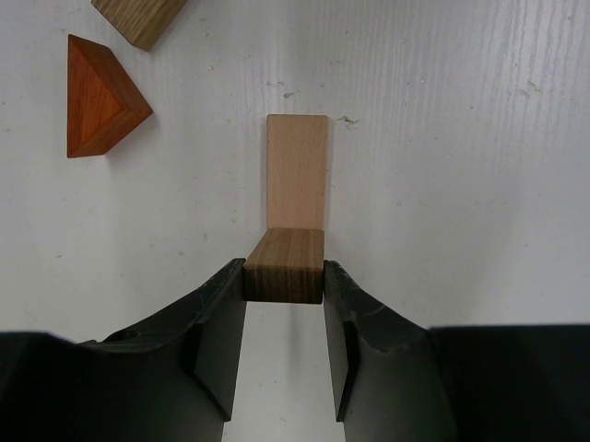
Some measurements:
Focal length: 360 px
Suppose the long pale tan wooden block at 296,137 gets towed away from the small brown wooden block at 107,106. Which side of the long pale tan wooden block at 296,137 is at the front, left or right?
A. right
B. left

A

Mirror the photo across its vertical centre line. From the small brown wooden block at 107,106, which way is the long pale tan wooden block at 296,137 now, left or right?
A. right
B. left

B

